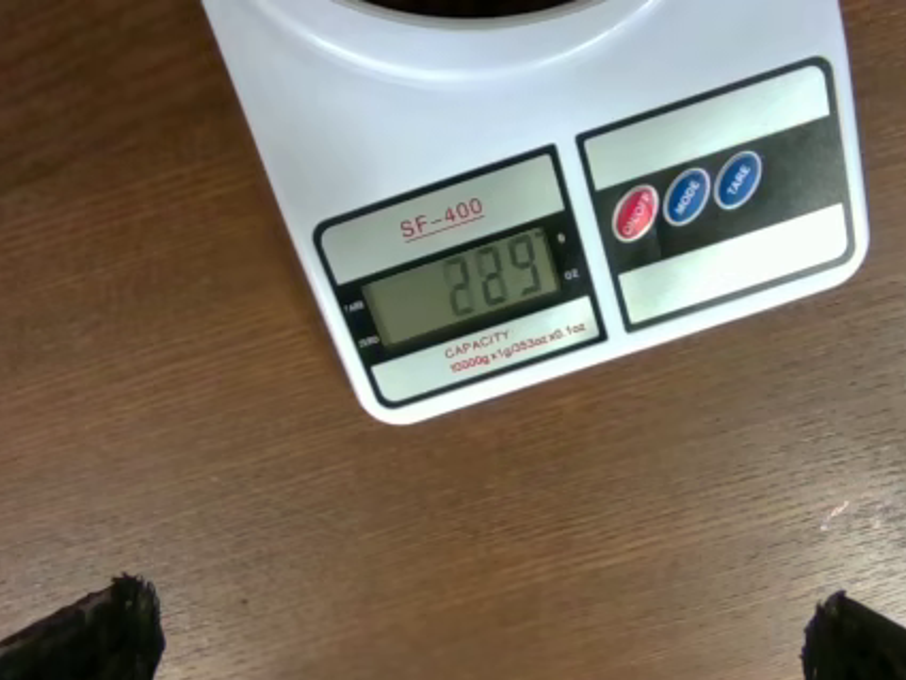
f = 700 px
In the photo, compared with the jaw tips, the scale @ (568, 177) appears higher.
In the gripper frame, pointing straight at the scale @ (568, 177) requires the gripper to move up.
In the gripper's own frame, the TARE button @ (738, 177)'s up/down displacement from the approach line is 4 cm up.
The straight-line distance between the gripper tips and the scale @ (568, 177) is 13 cm.
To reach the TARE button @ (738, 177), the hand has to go right.
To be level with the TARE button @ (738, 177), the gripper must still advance 12 cm.
